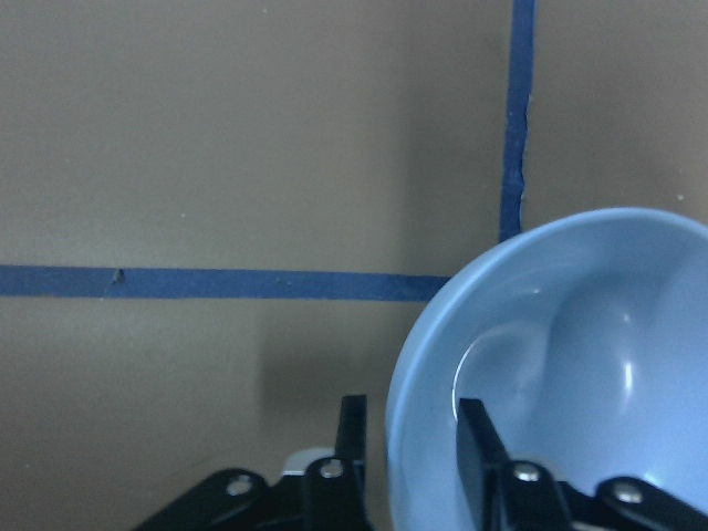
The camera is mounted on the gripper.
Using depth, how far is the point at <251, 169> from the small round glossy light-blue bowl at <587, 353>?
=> About 0.14 m.
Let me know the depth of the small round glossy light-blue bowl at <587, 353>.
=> About 0.19 m.
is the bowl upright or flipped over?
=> it's upright, with its open side facing up.
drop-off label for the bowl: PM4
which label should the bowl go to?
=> PM4
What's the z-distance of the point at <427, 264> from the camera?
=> About 0.20 m.
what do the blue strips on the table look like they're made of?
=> some kind of tape
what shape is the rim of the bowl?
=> the rim is round.
